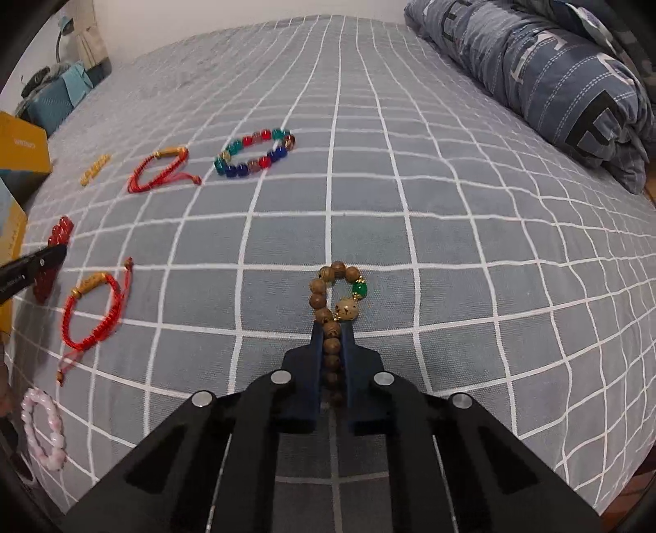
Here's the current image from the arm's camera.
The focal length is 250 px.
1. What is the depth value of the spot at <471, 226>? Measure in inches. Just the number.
6.0
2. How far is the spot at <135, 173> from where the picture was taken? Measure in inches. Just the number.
6.9
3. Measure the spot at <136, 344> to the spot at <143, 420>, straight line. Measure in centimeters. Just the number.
4.4
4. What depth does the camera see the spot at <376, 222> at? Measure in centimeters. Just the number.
15.2
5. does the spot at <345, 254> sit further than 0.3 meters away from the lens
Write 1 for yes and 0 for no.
0
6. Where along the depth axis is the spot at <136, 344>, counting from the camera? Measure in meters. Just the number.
0.106
